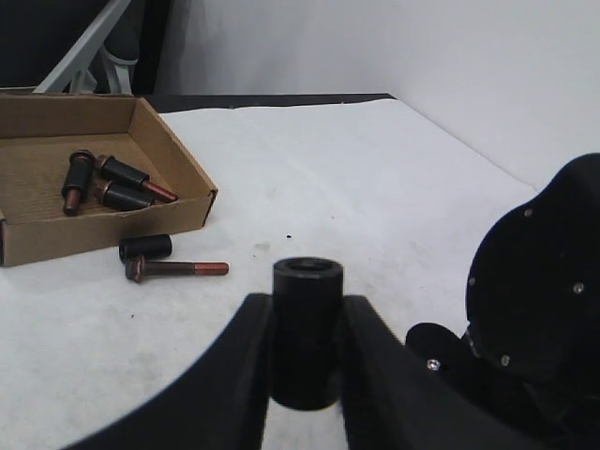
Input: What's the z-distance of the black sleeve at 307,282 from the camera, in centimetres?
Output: 10.6 centimetres.
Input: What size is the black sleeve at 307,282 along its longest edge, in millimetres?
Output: 36 millimetres.
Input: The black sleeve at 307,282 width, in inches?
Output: 0.6 inches.
